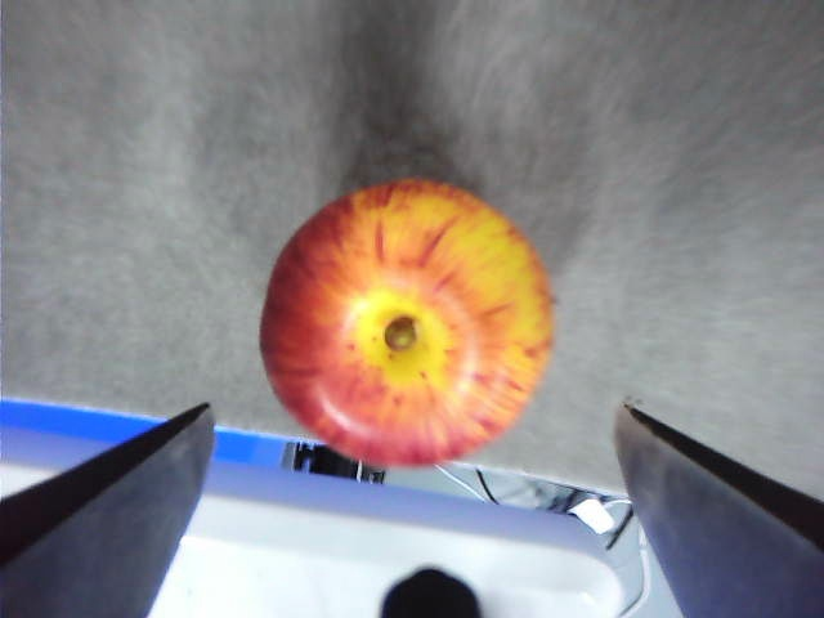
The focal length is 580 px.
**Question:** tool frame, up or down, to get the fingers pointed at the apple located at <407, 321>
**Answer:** up

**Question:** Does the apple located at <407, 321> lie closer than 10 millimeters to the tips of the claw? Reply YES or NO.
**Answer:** NO

